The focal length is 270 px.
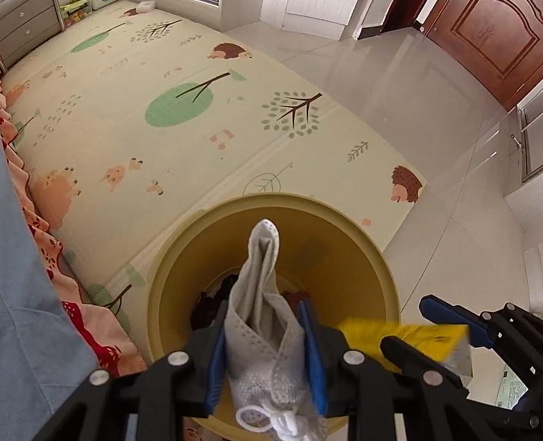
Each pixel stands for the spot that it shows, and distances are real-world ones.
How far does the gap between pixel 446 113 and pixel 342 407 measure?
131.9 centimetres

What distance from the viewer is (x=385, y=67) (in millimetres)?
1000

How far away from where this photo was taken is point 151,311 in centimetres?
23.8

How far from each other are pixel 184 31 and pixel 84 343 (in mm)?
1142

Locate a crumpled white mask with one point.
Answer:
[265,334]

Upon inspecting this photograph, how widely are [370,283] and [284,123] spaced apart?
1.755 feet

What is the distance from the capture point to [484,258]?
68.5 centimetres

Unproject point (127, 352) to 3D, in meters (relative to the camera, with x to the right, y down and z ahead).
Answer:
(-0.208, 0.186, 0.309)

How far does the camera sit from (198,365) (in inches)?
2.82

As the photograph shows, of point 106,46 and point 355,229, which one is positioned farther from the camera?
point 106,46

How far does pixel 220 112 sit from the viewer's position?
0.692 metres

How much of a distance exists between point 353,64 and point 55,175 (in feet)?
3.699

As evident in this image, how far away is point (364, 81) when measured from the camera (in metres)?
0.897

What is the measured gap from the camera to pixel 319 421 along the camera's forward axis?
0.078 m

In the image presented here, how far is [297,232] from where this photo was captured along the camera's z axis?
1.201ft

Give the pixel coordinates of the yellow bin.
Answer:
(274, 216)

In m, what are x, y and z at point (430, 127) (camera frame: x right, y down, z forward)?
(0.625, -0.381, 0.876)

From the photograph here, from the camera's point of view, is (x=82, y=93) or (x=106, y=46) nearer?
(x=82, y=93)

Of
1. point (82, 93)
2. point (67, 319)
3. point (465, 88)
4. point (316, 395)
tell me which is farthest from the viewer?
point (465, 88)
